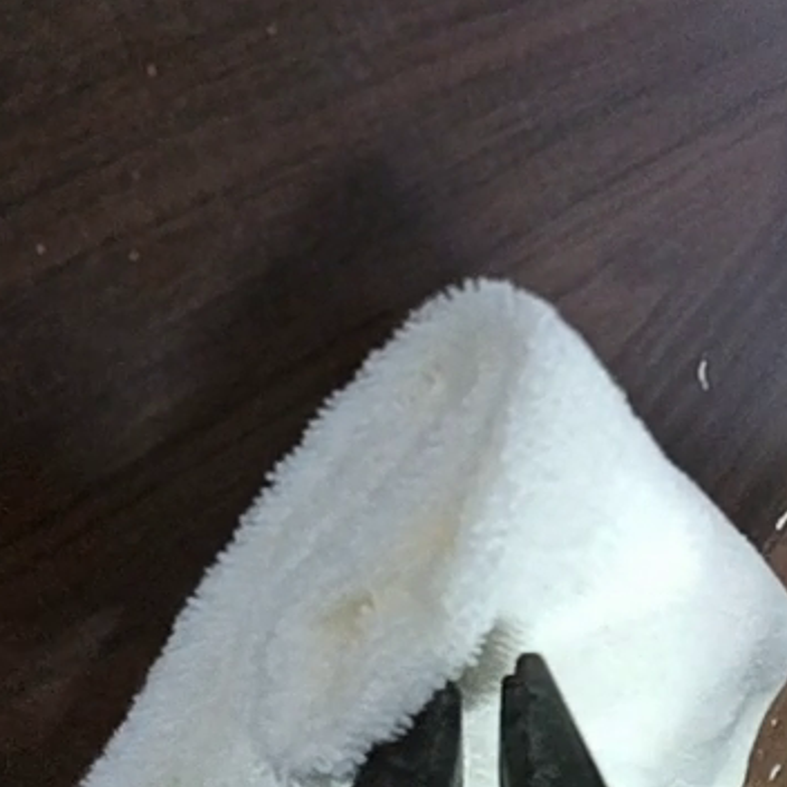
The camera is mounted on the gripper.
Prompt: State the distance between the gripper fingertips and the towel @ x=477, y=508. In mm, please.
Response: 36 mm

